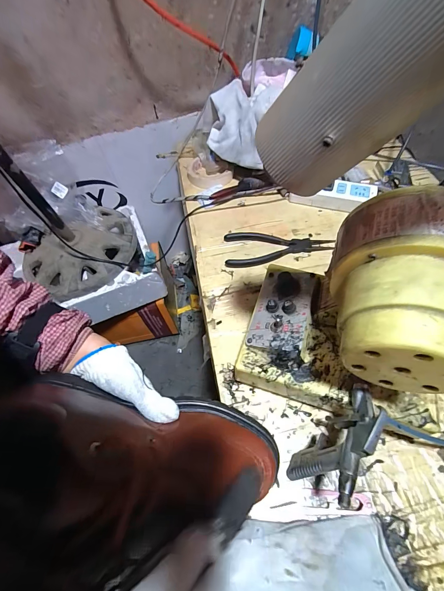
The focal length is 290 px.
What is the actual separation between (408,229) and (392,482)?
0.895ft

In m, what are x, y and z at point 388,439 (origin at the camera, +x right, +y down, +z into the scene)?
(0.194, 0.167, 0.333)

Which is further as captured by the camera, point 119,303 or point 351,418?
point 119,303

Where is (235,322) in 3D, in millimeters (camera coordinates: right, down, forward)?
(21, 40, 430)

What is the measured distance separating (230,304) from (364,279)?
243 mm

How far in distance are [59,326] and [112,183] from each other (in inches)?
23.21

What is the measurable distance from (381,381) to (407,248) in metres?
0.114

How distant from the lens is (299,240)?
1.632ft

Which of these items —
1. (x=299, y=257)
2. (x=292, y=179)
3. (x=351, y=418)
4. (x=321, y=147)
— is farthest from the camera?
(x=299, y=257)

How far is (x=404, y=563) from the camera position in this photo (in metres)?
0.273

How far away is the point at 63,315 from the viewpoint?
322 mm

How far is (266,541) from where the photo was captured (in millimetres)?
273

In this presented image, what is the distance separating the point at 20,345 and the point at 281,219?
447 millimetres

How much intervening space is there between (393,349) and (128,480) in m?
0.205

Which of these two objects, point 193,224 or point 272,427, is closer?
point 272,427

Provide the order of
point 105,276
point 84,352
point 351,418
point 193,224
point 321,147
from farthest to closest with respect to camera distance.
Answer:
1. point 105,276
2. point 193,224
3. point 84,352
4. point 351,418
5. point 321,147

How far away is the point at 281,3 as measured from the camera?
1.939 feet

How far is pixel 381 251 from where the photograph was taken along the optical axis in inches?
8.85

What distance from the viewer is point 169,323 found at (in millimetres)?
911

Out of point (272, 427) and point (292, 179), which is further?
point (272, 427)

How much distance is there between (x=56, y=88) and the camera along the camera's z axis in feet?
1.997

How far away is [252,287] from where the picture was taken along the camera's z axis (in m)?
0.462

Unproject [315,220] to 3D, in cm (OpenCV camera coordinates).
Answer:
(17.5, -14.1, 53.7)
